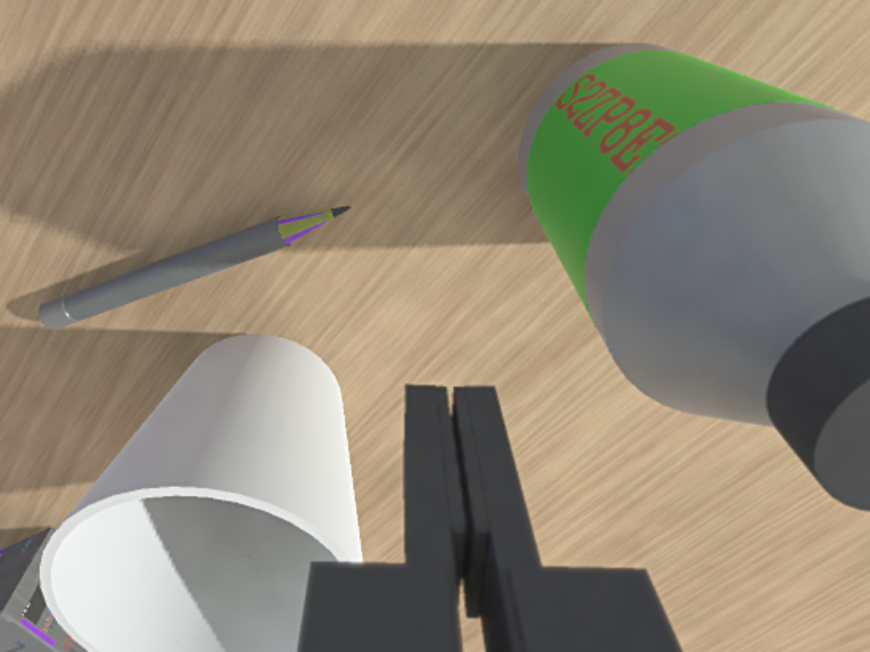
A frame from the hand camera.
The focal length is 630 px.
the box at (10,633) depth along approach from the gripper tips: 86 mm.
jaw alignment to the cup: Left by 75 mm; down by 115 mm.
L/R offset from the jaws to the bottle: Right by 50 mm.
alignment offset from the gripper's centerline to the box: Left by 169 mm; down by 171 mm.
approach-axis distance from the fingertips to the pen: 109 mm.
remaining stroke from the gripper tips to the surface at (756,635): 138 mm.
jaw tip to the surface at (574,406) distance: 162 mm.
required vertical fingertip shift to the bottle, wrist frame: Up by 28 mm.
